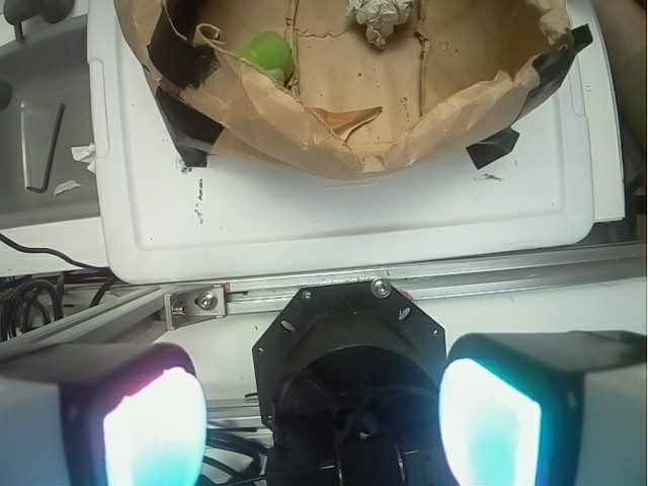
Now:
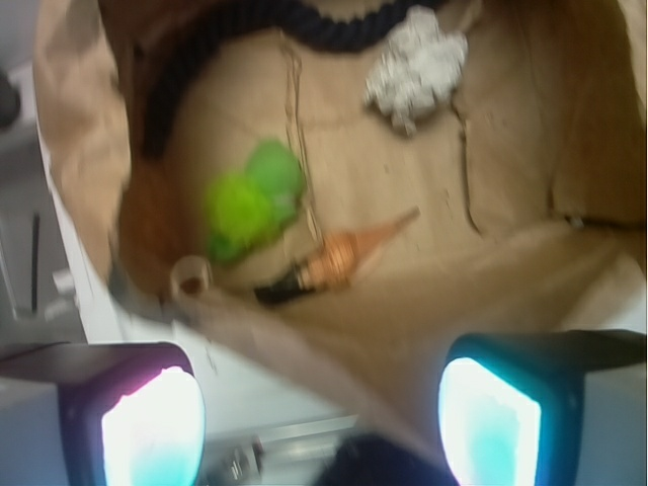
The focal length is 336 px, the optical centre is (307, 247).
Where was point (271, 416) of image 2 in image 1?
[241, 267]
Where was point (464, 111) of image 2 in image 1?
[424, 37]
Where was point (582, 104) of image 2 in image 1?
[511, 35]
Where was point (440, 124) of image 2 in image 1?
[406, 45]
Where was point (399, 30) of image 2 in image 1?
out of view
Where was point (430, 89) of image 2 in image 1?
[393, 3]
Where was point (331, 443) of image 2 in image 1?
[287, 299]
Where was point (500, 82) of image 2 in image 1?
[456, 19]
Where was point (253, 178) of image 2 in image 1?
[255, 54]
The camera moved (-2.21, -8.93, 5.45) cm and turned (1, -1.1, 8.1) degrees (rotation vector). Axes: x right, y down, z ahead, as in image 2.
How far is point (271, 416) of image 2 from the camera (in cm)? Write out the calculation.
Match in image 1: (241, 267)
Lens distortion: small
Corrected for the turn = (241, 267) rotated by (-1, 1.1, -8.1) degrees = (251, 281)
Shift in y = 281 − 416 = -135 px
Pixels from centre = 281 − 247 = 34 px
Depth = (focal length × move down − pixels from centre × move ahead) / shift = (336 × (-8.93) − 34 × 5.45) / (-135) = (-3000.48 − 185.3) / (-135) = -3185.78 / (-135) = 23.6 cm
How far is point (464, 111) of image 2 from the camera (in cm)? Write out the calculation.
Match in image 1: (424, 37)
Lens distortion: too large to triangulate
Estimated depth ≈ 19.7 cm
